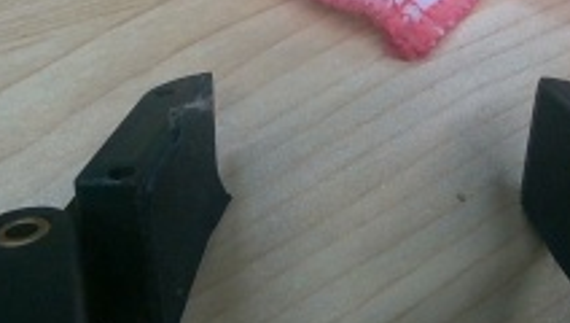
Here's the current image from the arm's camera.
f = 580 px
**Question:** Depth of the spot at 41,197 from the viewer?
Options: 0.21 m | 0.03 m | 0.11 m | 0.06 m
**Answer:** 0.11 m

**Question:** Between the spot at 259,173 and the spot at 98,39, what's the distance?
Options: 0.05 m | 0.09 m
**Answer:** 0.05 m

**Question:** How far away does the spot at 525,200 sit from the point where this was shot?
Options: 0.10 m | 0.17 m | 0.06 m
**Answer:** 0.10 m

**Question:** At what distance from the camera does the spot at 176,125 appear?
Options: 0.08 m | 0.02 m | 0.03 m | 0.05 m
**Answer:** 0.08 m

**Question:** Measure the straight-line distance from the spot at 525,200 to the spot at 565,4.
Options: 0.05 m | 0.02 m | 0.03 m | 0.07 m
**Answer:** 0.05 m

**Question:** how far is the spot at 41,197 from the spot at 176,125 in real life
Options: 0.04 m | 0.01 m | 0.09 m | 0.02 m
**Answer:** 0.04 m

